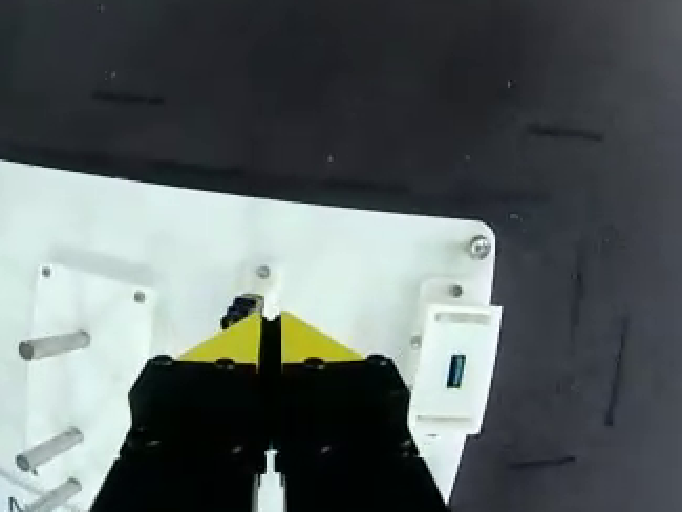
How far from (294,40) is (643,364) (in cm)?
24.2

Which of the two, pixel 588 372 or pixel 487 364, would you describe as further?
pixel 588 372

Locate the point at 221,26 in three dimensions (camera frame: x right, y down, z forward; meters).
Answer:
(-0.057, -0.110, 0.189)

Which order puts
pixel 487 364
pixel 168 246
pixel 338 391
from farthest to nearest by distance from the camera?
pixel 168 246 → pixel 487 364 → pixel 338 391

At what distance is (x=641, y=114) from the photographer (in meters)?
0.19

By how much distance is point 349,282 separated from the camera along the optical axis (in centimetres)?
17.9

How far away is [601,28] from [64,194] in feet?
0.96

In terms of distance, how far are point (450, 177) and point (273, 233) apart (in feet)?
0.26

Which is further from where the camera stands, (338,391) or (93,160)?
(93,160)

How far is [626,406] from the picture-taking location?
7.41 inches

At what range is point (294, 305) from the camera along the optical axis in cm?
17.8

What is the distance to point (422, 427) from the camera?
0.16m

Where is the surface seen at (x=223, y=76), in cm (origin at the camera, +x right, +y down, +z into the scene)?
(-5.4, -8.2, 18.8)

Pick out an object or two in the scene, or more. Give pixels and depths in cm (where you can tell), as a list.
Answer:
- USB connector [248, 305]
- socket block [452, 361]: 15.8 cm

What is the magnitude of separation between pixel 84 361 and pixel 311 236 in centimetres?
11.5

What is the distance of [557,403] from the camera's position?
0.19 m

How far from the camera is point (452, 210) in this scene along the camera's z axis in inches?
7.43

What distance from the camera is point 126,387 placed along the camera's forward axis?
171 mm
